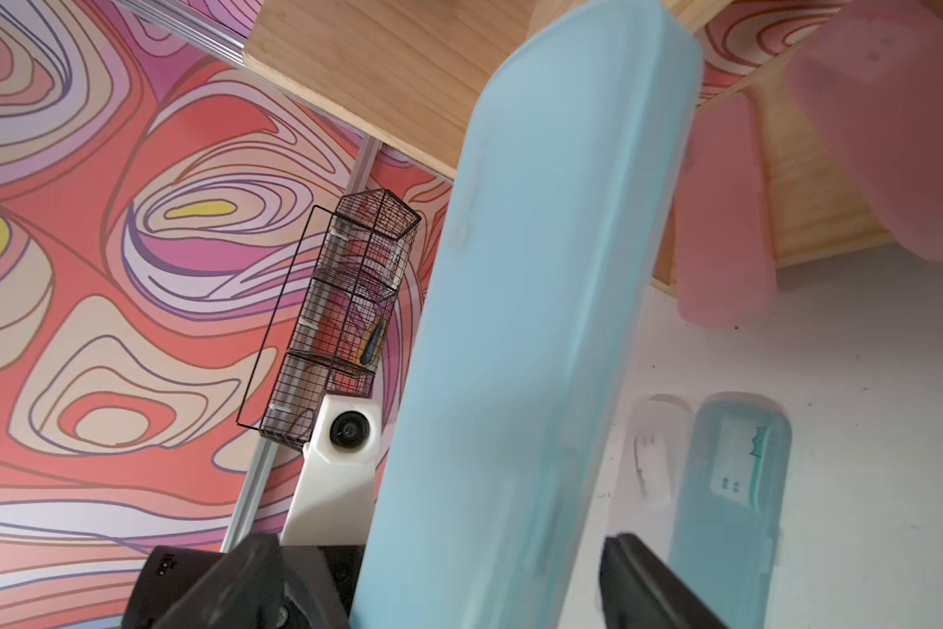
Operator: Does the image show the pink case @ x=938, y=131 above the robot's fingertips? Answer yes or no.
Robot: Yes
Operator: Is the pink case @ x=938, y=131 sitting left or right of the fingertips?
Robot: Right
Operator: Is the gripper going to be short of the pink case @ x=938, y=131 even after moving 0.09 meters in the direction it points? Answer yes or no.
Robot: Yes
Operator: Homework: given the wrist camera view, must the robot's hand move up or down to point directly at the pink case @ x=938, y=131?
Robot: Up
